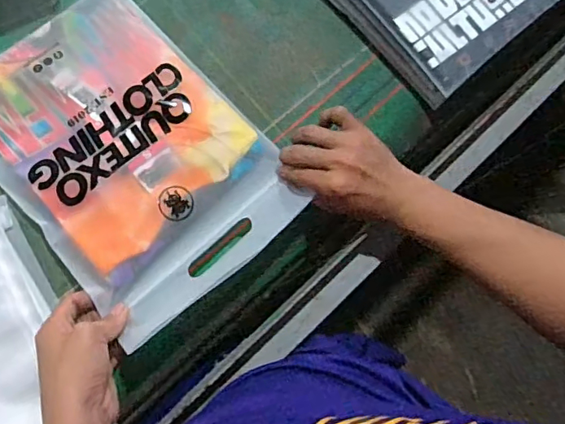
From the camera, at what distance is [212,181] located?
0.53 metres

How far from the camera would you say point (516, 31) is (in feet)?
1.95

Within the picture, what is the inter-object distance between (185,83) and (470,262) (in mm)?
326

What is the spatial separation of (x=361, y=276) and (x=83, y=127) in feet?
1.10

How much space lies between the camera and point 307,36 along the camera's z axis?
596mm

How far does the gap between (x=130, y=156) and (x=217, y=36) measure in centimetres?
18.2

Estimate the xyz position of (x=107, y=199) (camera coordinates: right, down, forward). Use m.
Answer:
(-0.178, -0.014, 0.500)

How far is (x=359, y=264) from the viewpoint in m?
0.58

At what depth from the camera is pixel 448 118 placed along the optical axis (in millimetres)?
619

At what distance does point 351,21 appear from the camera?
0.60 m

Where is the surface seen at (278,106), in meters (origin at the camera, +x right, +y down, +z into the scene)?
(-0.006, -0.123, 0.575)

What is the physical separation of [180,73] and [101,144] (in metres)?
0.12

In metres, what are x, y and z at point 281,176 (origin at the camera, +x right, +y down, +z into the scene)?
(-0.004, -0.040, 0.536)

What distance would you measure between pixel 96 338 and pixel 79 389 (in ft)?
0.14

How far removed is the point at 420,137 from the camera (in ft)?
2.07

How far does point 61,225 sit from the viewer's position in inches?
19.33

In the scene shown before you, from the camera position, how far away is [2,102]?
502 mm

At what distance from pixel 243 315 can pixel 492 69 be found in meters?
0.40
